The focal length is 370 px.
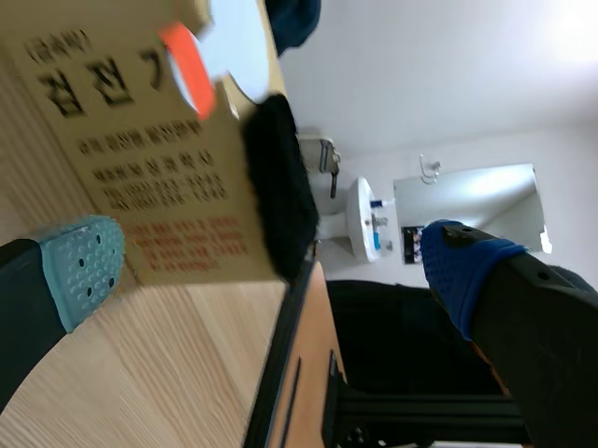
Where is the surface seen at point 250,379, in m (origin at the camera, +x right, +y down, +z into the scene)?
(-0.059, 0.171, 0.395)

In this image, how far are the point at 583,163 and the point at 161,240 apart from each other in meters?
2.556

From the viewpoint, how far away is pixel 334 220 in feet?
7.750

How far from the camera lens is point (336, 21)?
1345 mm

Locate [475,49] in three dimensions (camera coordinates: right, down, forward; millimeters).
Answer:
(702, -715, 1490)

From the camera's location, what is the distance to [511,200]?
2322mm

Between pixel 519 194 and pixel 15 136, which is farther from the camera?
pixel 519 194

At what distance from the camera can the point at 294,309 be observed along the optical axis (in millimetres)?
575

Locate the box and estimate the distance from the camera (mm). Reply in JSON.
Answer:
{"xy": [122, 140], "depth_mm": 184}

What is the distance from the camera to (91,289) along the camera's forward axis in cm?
9.5

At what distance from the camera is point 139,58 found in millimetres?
159

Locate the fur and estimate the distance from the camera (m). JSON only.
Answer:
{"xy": [281, 187], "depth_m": 0.195}

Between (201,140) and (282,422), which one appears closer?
(201,140)

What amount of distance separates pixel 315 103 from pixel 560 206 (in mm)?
1555

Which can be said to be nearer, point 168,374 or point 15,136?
point 15,136

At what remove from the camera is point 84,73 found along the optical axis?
0.550 feet

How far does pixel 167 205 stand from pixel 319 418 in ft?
1.896

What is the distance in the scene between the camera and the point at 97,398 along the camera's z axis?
206 millimetres

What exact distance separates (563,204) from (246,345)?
2350 mm
